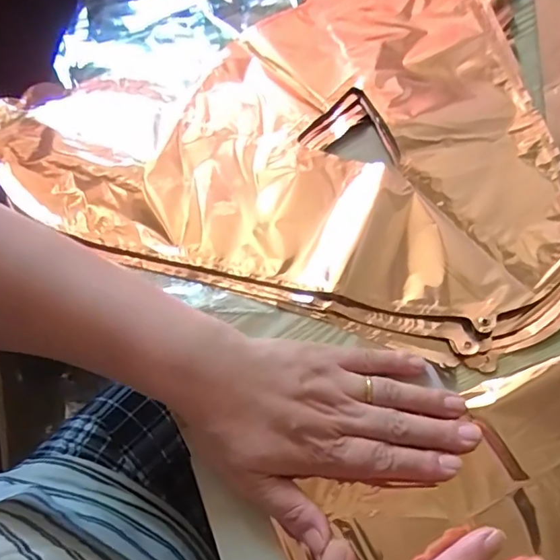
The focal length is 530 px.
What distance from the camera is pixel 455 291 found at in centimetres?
33.8

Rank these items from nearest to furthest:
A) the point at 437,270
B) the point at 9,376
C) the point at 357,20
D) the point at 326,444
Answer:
the point at 326,444
the point at 437,270
the point at 357,20
the point at 9,376

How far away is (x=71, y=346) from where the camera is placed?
0.295 metres

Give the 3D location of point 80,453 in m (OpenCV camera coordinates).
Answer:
(-0.184, 0.162, 0.485)

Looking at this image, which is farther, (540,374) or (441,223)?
(441,223)

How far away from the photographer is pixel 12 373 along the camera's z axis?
2.930ft

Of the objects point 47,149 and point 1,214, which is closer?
point 1,214

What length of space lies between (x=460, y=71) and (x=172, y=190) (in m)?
0.232

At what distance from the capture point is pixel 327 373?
0.991 ft

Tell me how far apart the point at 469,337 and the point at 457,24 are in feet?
0.866

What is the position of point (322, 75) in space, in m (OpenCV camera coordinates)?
(0.033, -0.154, 0.427)

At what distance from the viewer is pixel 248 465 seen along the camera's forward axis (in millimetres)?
272

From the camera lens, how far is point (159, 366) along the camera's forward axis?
0.285m

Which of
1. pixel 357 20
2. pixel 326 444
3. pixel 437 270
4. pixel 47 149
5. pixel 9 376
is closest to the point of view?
pixel 326 444

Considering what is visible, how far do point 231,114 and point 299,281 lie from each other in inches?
5.79

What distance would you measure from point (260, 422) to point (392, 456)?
7.6 cm

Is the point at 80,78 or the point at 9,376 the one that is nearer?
the point at 80,78

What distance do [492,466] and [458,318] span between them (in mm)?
92

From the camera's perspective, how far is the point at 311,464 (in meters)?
0.278

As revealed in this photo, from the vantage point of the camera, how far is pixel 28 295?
0.289 m

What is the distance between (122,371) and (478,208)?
253mm

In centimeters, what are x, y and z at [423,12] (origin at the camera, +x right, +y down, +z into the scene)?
(11.6, -21.1, 44.9)

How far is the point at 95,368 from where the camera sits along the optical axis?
29.6 cm
